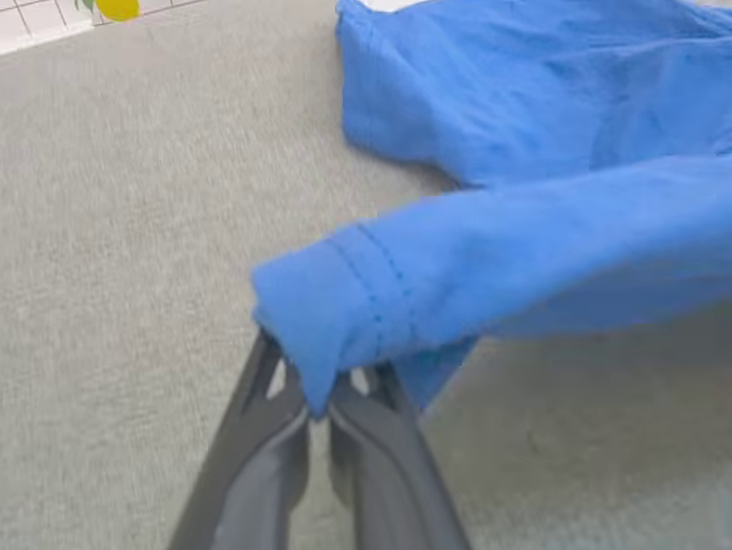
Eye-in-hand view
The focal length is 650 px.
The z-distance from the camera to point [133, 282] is 240 millimetres.
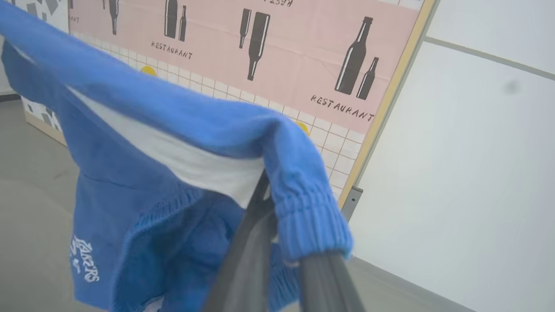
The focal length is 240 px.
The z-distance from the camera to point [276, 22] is 634 millimetres.
